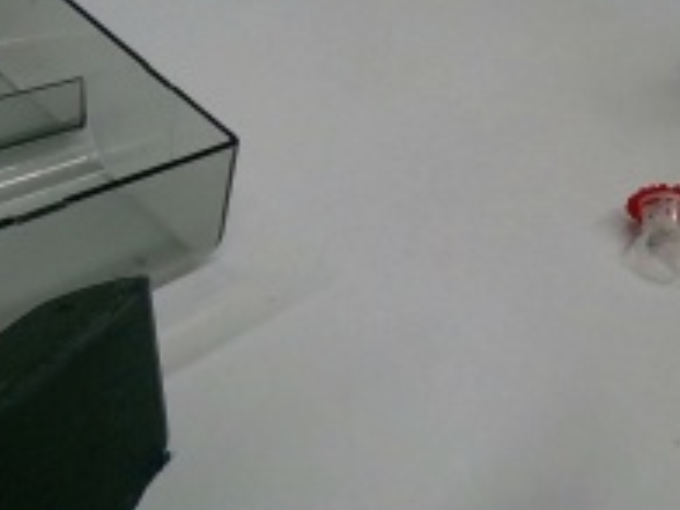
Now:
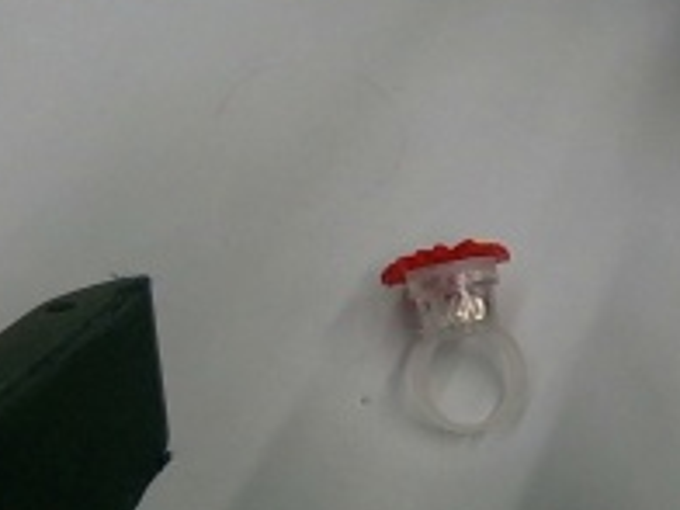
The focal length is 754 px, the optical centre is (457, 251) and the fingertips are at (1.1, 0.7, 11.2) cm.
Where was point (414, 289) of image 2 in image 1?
[645, 206]
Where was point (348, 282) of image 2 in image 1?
[604, 208]
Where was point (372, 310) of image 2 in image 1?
[616, 221]
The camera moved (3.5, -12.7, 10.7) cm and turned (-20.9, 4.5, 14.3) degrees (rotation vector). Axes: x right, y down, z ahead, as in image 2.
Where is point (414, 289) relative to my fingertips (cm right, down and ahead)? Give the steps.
Match in image 1: (645, 206)
Lens distortion: small
With the camera's turn undone = (645, 206) rotated by (20.9, -4.5, -14.3) degrees = (545, -127)
Disparity in y = -127 − 289 = -416 px
Pixels from centre = -127 − 251 = -378 px
Depth = (focal length × move down − pixels from centre × move ahead) ÷ disparity = (754 × (-12.7) − (-378) × 10.7) ÷ (-416) = (-9575.8 − (-4044.6)) ÷ (-416) = -5531.2 ÷ (-416) = 13.3 cm
Right of the camera = (x − centre x) × depth ÷ focal length = (414 − 457) × 13.3 ÷ 754 = -0.8 cm
Down from the camera = (y − centre y) × depth ÷ focal length = (289 − 251) × 13.3 ÷ 754 = 0.7 cm
From the fingertips = (right, down, depth) − fingertips = (-0.8, 0.7, 13.3) − (1.1, 0.7, 11.2) = (-1.9, 0.0, 2.1) cm
Would closing now pinch that exact spot? no
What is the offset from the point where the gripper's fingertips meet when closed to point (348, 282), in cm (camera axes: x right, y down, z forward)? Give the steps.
Match in image 1: (604, 208)
Lens distortion: small
With the camera's turn undone = (604, 208) rotated by (20.9, -4.5, -14.3) degrees = (502, -114)
Disparity in y = -114 − 282 = -396 px
Pixels from centre = -114 − 251 = -365 px
Depth = (focal length × move down − pixels from centre × move ahead) ÷ disparity = (754 × (-12.7) − (-365) × 10.7) ÷ (-396) = (-9575.8 − (-3905.5)) ÷ (-396) = -5670.3 ÷ (-396) = 14.3 cm
Right of the camera = (x − centre x) × depth ÷ focal length = (348 − 457) × 14.3 ÷ 754 = -2.1 cm
Down from the camera = (y − centre y) × depth ÷ focal length = (282 − 251) × 14.3 ÷ 754 = 0.6 cm
From the fingertips = (right, down, depth) − fingertips = (-2.1, 0.6, 14.3) − (1.1, 0.7, 11.2) = (-3.2, -0.1, 3.1) cm
Would closing now pinch that exact spot? no
